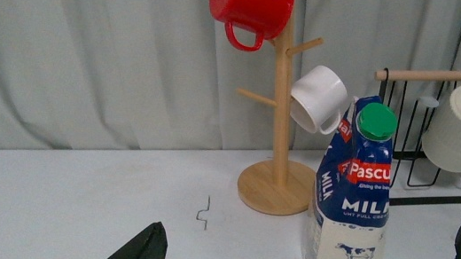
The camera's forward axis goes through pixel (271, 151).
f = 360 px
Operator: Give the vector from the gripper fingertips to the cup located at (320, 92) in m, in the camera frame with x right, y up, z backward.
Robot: (0.054, 0.098, -0.362)
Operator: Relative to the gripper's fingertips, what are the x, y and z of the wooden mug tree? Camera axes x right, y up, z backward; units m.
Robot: (-0.004, -0.030, -0.418)
